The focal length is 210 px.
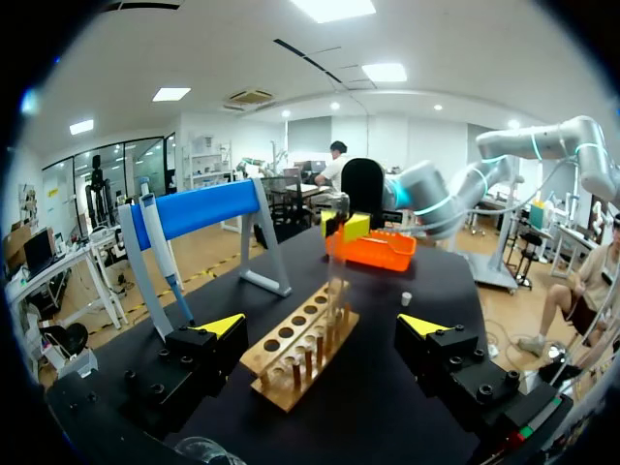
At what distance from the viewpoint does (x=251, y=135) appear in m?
4.986

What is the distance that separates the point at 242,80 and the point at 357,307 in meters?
3.734

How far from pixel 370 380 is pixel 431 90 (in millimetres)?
4137

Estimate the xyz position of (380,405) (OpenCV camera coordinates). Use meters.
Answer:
(0.086, 0.235, 0.219)

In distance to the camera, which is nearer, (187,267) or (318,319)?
(318,319)

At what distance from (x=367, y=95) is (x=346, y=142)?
202.3 cm

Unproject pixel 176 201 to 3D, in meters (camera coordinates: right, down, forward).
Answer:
(-0.231, -0.067, 0.267)

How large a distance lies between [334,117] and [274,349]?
6.133 meters

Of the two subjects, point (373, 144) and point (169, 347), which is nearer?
point (169, 347)

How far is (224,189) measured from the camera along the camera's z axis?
1.134 feet

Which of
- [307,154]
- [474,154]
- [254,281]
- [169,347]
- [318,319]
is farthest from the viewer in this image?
[307,154]

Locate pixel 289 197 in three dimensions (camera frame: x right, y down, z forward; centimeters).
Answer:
(-32.3, -46.9, 207.0)

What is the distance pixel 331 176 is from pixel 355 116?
3.592m

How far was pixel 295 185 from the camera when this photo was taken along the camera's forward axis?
2290 millimetres

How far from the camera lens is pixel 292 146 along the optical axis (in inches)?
239.01

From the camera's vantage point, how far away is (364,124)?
4808 mm

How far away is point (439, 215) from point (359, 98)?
14.064 feet

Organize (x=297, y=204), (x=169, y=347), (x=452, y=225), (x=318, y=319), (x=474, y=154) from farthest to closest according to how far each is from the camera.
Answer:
(x=474, y=154), (x=297, y=204), (x=452, y=225), (x=318, y=319), (x=169, y=347)

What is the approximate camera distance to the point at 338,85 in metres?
2.994

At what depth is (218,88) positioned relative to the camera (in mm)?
2531

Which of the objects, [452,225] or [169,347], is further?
[452,225]

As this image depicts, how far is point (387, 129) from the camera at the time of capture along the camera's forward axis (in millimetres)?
4514

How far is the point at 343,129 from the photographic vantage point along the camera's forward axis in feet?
16.806
